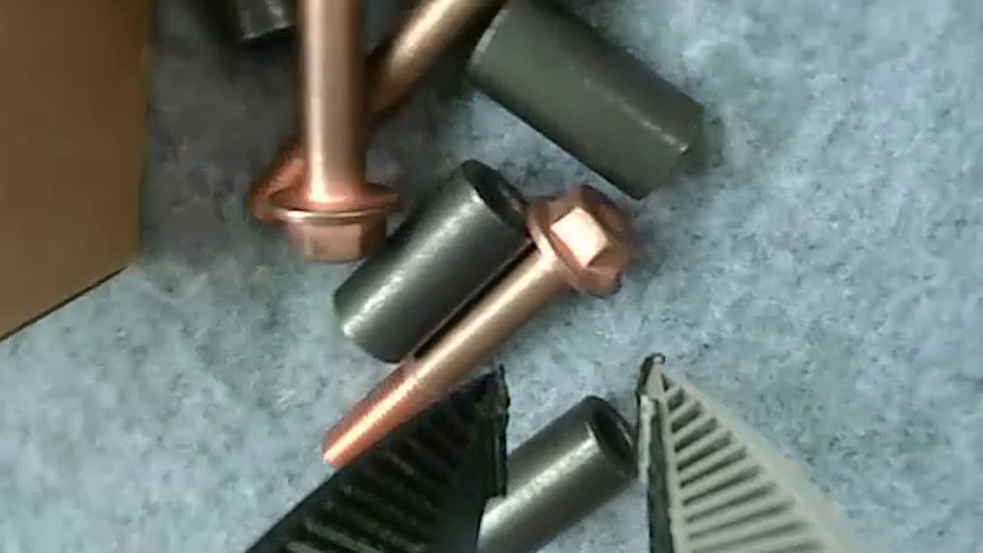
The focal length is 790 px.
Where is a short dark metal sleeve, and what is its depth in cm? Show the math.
Position in the image: (554, 480)
Edges: (519, 445), (576, 522)
Size in the image = sqrt((576 - 519)^2 + (522 - 445)^2) = 96 px
Real size: about 1.7 cm
Distance from the camera = focal length * real size / size in the image = 790 * 1.7 / 96 = 14.0 cm
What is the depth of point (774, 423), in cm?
14.7
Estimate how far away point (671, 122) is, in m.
0.118
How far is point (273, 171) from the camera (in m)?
0.138
